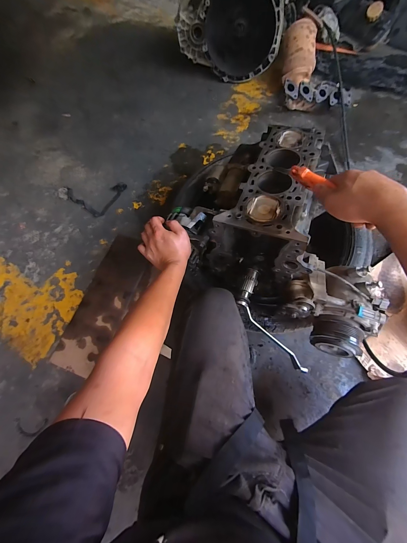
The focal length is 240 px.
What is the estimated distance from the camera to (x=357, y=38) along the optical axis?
117.6 centimetres

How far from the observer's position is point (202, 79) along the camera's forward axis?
3.809ft

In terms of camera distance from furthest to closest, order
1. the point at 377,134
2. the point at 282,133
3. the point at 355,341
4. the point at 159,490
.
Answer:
the point at 377,134 → the point at 282,133 → the point at 355,341 → the point at 159,490

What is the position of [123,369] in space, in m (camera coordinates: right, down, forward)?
(-0.095, 0.116, 0.280)

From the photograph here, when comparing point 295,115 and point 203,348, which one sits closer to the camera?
point 203,348

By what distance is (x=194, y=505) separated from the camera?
1.173 ft

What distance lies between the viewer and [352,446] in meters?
0.440

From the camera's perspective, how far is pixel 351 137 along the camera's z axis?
3.295 ft

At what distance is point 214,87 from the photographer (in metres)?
1.147

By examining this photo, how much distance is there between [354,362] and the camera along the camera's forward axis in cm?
74.4

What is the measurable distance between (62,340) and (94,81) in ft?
3.926

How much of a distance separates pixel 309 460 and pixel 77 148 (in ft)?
4.308

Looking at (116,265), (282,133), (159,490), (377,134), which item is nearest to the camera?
(159,490)

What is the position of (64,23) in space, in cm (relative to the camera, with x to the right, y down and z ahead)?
(-76.5, -136.2, 129.7)

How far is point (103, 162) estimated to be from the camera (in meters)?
1.004

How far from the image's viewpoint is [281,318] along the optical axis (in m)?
0.650

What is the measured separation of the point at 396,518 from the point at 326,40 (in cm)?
155.6

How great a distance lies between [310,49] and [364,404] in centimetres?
132.8

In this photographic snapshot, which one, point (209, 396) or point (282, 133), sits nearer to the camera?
point (209, 396)

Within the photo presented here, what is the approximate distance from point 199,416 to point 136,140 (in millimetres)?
1015

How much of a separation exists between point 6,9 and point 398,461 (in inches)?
98.44

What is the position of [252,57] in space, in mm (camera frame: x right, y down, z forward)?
(221, -962, 1060)
